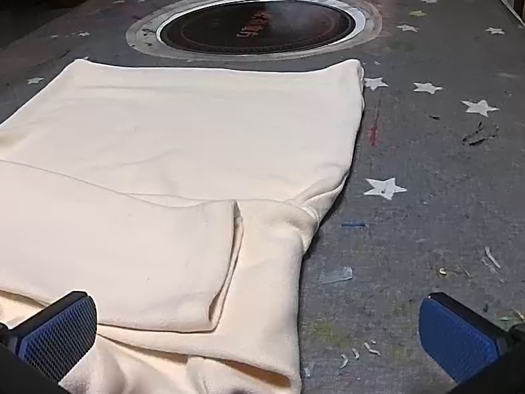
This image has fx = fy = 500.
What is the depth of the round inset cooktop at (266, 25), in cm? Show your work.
True size ≈ 23.8 cm
Edges: (159, 33), (354, 20)
Apparent size = sqrt((354 - 159)^2 + (33 - 20)^2) = 195 px
Distance = focal length * true size / apparent size = 500 * 23.8 / 195 = 61.0 cm
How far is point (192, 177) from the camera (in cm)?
30.0
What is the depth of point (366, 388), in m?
0.180
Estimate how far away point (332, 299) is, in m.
0.222
